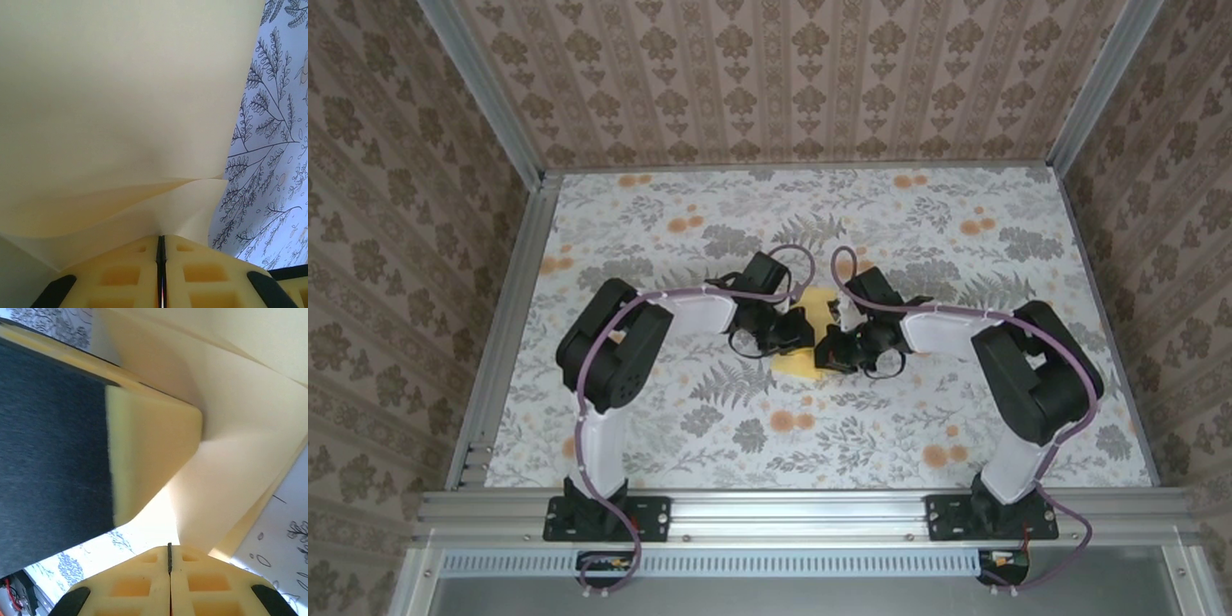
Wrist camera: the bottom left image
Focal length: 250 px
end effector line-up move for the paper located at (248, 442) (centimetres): right: 2, up: 4
